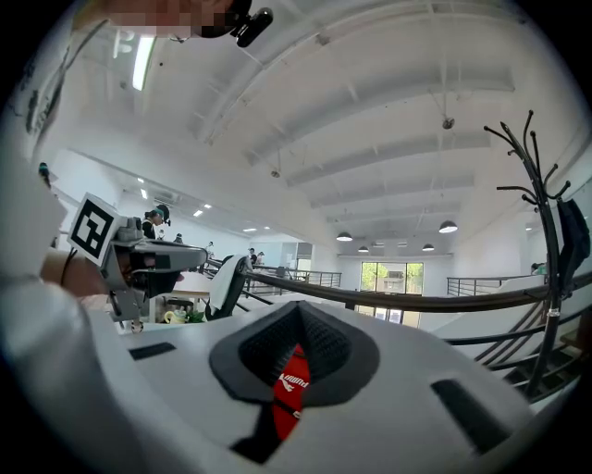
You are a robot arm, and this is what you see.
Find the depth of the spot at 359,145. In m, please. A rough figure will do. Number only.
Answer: 2.7
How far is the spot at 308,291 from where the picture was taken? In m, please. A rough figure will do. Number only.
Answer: 1.0
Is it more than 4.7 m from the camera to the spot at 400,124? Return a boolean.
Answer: False
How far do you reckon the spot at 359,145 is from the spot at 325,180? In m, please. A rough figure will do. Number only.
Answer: 1.6
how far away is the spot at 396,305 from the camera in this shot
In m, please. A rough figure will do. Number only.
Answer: 0.6
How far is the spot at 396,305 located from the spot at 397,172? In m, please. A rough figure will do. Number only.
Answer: 3.9
